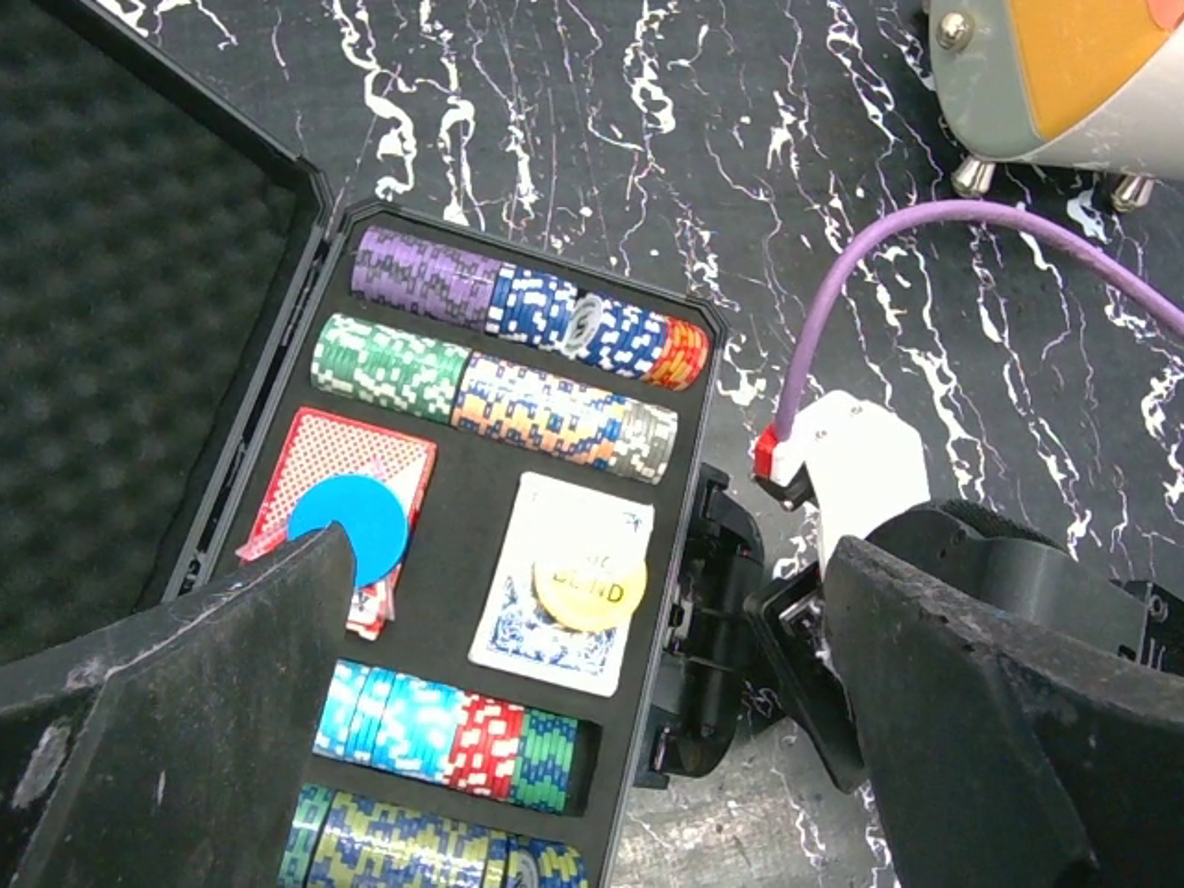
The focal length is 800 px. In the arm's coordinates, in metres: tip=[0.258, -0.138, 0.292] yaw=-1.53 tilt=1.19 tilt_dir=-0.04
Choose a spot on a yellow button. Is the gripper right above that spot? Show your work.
Yellow button: at (591, 583)
Spot straight below the gripper: (496, 639)
Error right in the image: about 0.039 m
Error up in the image: about 0.023 m
Image right, in the arm's axes = (cos(yaw), sin(yaw)) = (cos(-1.53), sin(-1.53)) = (0.041, -0.999)
Image up, in the arm's axes = (-sin(yaw), cos(yaw)) = (0.999, 0.041)
Move = error right * image right + error up * image up = 0.039 * (0.041, -0.999) + 0.023 * (0.999, 0.041) = (0.025, -0.038) m
New position = tip + move = (0.258, -0.138) + (0.025, -0.038) = (0.283, -0.176) m
Length of the move = sqrt(0.025^2 + (-0.038)^2) = 0.045 m
Lined up (within 0.02 m)? 0.045 >= 0.02, so no
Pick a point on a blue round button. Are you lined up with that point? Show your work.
Blue round button: at (352, 500)
Spot straight below the gripper: (496, 639)
Error right in the image: about -0.066 m
Error up in the image: about 0.056 m
Image right, in the arm's axes = (cos(yaw), sin(yaw)) = (cos(-1.53), sin(-1.53)) = (0.041, -0.999)
Image up, in the arm's axes = (-sin(yaw), cos(yaw)) = (0.999, 0.041)
Move = error right * image right + error up * image up = -0.066 * (0.041, -0.999) + 0.056 * (0.999, 0.041) = (0.053, 0.068) m
New position = tip + move = (0.258, -0.138) + (0.053, 0.068) = (0.311, -0.070) m
Length of the move = sqrt(0.053^2 + 0.068^2) = 0.086 m
Lined up (within 0.02 m)? 0.086 >= 0.02, so no
